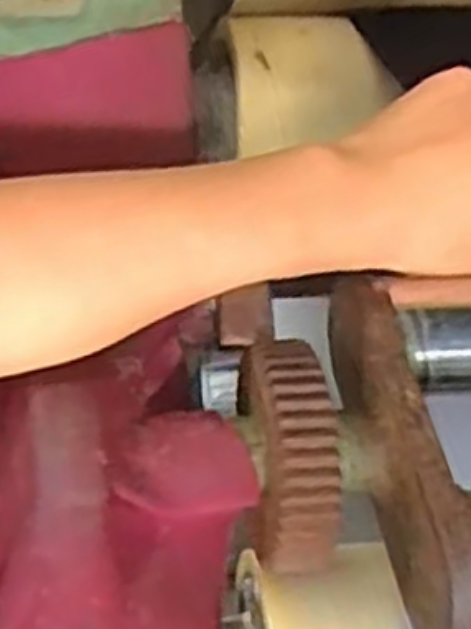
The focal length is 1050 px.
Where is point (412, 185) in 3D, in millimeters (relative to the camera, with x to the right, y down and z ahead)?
(68, -50, 410)

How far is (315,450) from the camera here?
35.5cm

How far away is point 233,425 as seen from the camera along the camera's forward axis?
0.38m

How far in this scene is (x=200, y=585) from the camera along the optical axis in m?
0.40

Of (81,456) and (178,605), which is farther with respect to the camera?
(178,605)

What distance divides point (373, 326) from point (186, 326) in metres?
0.07

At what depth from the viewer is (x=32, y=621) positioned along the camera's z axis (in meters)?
0.36

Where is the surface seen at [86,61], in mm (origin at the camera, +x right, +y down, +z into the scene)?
(-61, -104, 422)

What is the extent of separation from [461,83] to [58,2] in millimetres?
164

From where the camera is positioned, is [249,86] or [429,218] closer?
[429,218]

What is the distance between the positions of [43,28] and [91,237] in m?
0.10

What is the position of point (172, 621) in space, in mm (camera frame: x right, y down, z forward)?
(-24, 112, 399)

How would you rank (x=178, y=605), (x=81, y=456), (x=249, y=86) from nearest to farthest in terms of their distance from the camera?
(x=81, y=456)
(x=178, y=605)
(x=249, y=86)

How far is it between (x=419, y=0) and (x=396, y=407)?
391 millimetres

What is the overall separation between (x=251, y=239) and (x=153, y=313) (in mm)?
45

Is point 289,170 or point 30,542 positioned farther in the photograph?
point 289,170

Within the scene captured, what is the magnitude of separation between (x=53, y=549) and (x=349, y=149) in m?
0.19

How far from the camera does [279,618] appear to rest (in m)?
0.75

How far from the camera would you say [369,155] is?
0.41 meters

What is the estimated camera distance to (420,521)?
36.7cm

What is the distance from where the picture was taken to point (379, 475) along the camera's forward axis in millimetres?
390

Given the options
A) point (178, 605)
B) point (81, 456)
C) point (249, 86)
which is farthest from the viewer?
point (249, 86)

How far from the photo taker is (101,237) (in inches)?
14.64
